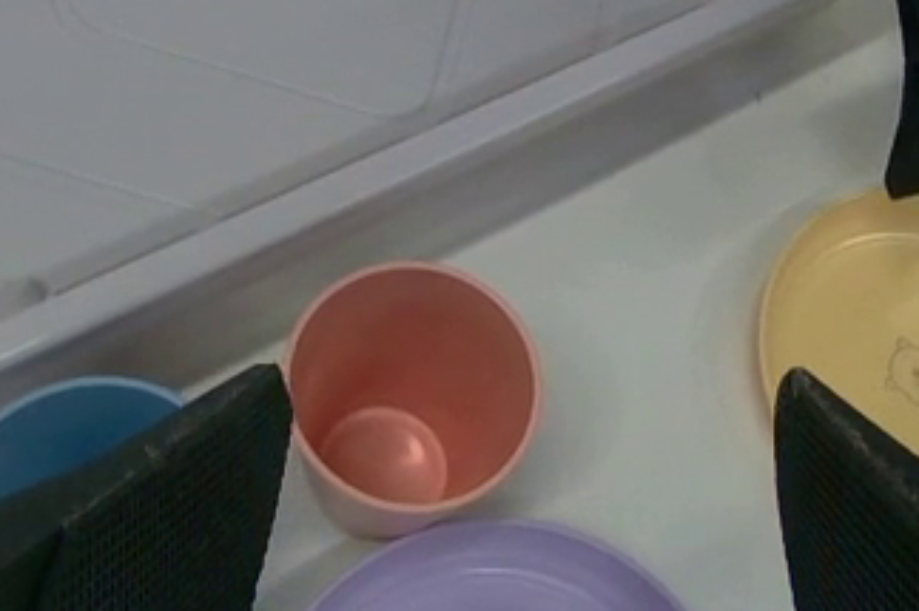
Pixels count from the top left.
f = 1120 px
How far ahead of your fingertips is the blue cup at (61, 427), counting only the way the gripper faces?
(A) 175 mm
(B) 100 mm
B
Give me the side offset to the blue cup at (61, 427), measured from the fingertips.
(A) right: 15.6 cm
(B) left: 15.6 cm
B
